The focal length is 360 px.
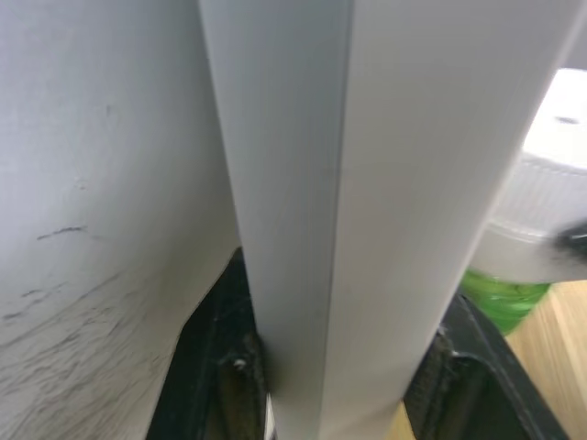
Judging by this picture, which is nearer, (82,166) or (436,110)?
(436,110)

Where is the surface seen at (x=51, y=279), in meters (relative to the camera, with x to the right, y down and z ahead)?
(-0.043, 0.011, 0.065)

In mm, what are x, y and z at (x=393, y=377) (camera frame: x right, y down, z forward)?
(18, 28, 65)

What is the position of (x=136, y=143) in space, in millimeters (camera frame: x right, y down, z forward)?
(-29, -14, 67)

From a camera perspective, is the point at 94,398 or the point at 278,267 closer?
the point at 278,267

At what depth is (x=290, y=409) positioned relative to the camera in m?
0.074

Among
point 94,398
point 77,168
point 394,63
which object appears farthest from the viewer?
point 94,398

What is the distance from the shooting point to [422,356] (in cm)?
6.2

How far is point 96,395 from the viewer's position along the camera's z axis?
0.085m

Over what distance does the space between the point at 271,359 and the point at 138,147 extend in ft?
0.151

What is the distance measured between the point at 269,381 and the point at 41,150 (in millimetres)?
56

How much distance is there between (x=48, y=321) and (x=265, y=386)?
1.66 inches

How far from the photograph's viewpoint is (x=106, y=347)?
0.081 meters

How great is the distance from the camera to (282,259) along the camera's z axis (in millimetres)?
52

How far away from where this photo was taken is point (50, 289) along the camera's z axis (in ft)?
0.214

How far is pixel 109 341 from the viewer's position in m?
0.081

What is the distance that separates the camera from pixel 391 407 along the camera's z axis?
0.073 meters

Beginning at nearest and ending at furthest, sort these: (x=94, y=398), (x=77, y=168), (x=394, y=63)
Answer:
(x=394, y=63)
(x=77, y=168)
(x=94, y=398)

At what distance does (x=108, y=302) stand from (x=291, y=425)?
0.047 meters

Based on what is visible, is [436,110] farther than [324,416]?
No

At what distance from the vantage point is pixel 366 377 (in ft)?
0.207

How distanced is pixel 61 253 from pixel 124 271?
1.4 cm

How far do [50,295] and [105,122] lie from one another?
3.3 centimetres
